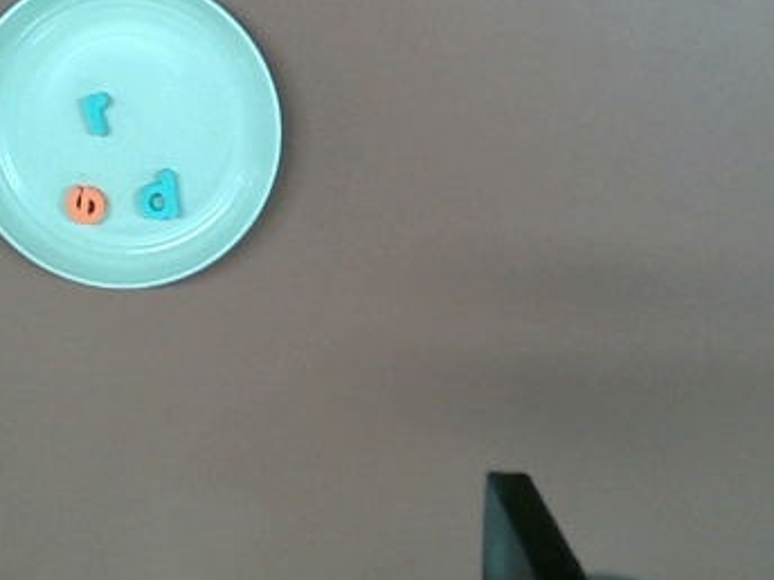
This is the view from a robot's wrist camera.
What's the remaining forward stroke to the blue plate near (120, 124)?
40.3 centimeters

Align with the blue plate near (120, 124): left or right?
left

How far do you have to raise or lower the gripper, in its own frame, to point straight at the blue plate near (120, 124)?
up by 4.5 centimeters

